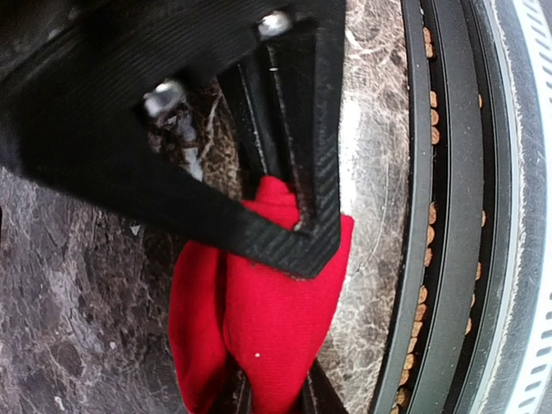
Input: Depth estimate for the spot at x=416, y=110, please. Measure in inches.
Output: Around 4.2 inches.
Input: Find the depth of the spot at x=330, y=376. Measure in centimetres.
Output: Around 9.9 centimetres.
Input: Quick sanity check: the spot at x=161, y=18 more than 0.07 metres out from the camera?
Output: No.
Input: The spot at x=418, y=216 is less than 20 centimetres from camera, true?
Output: Yes.
